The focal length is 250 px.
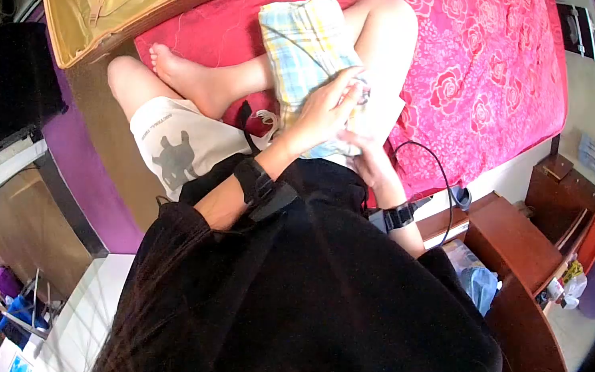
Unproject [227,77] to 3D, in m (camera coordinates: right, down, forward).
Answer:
(-0.133, -0.212, 0.431)

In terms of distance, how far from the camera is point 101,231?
1065mm

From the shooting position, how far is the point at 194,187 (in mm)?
436

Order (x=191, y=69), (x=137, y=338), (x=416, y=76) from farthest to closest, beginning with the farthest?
(x=416, y=76)
(x=191, y=69)
(x=137, y=338)

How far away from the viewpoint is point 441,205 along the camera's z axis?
1.21 m

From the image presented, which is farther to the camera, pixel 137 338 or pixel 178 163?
pixel 178 163

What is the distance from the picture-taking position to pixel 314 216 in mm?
326

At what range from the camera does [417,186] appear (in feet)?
2.01

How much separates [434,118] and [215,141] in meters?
0.48

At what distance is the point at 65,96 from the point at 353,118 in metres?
1.23

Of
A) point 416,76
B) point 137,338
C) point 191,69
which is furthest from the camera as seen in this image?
point 416,76

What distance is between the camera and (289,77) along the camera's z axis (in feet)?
1.15

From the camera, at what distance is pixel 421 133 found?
1.668ft

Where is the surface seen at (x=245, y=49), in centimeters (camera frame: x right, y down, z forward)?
(-10.2, -28.4, 44.7)

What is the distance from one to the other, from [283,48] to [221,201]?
0.25 meters

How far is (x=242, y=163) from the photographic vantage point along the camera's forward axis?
18.27 inches

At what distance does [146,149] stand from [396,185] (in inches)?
18.61

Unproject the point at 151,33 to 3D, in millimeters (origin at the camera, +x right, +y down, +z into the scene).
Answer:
(-310, -335, 390)

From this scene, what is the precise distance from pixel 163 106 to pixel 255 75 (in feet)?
0.63

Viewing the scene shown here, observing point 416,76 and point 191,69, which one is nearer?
point 191,69

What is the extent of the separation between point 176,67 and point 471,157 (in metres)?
0.72

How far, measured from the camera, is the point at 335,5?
1.072ft
